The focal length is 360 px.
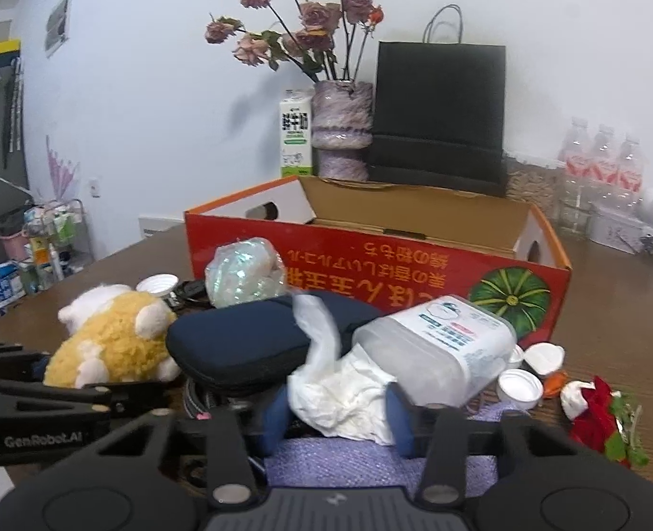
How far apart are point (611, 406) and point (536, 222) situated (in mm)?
263

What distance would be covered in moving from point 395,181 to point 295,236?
1.489 feet

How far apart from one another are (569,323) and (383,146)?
50.4cm

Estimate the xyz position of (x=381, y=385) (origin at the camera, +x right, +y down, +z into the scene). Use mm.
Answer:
(26, 57, 160)

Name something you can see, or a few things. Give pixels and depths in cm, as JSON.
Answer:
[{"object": "translucent plastic wipes tub", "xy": [437, 343], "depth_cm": 17.4}]

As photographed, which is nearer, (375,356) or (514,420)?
(514,420)

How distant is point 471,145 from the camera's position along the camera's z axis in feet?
1.918

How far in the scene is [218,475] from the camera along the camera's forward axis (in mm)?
57

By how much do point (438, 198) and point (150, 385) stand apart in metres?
0.390

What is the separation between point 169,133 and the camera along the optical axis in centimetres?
106.9

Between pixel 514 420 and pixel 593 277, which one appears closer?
pixel 514 420

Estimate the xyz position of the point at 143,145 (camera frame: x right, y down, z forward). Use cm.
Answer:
(-67.7, -46.2, 114.9)

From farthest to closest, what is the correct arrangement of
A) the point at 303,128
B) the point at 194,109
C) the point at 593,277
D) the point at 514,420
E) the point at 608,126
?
the point at 194,109, the point at 303,128, the point at 608,126, the point at 593,277, the point at 514,420

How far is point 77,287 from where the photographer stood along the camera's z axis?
1.152 ft

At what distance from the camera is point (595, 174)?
528 millimetres

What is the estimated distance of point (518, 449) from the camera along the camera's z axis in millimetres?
62

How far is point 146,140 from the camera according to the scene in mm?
1134

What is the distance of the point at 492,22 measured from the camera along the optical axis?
1.829 feet
